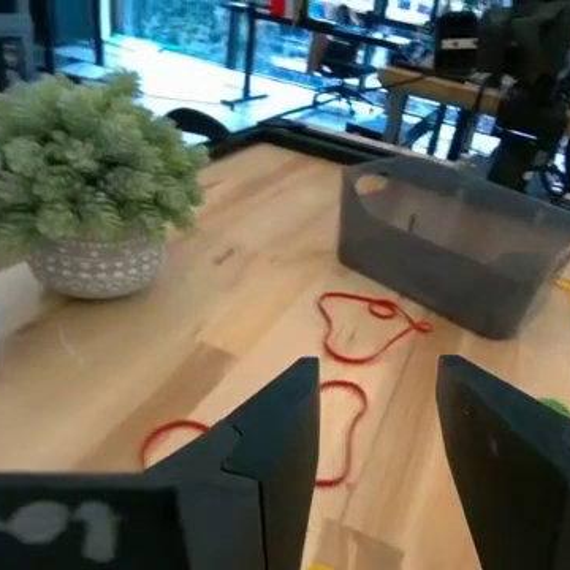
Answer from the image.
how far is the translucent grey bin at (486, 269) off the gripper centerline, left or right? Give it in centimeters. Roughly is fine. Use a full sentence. In the left-right direction, the translucent grey bin at (486, 269) is displaced from the claw by 10 centimeters to the right.
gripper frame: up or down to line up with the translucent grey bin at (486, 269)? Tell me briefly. Go down.
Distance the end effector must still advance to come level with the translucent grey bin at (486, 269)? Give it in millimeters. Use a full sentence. The translucent grey bin at (486, 269) lies ahead of the gripper tips, along the gripper axis, by 274 millimeters.
